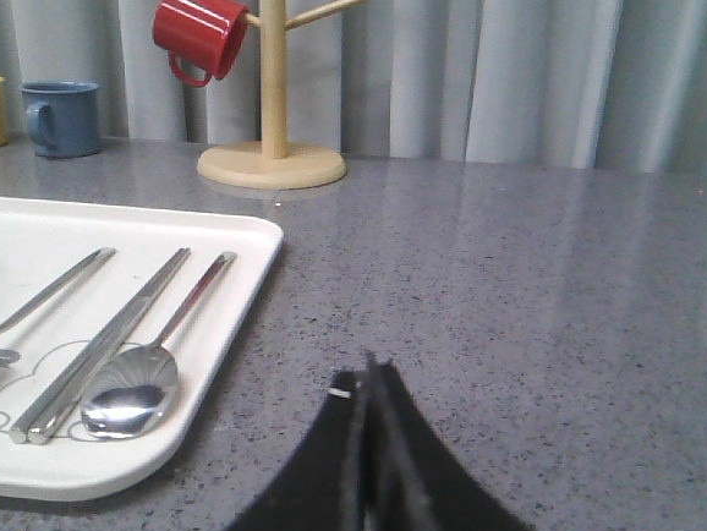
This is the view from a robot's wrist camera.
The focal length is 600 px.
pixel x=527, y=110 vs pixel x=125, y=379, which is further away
pixel x=527, y=110
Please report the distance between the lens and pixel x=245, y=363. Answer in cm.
29.6 cm
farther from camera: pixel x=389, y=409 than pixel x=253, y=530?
yes
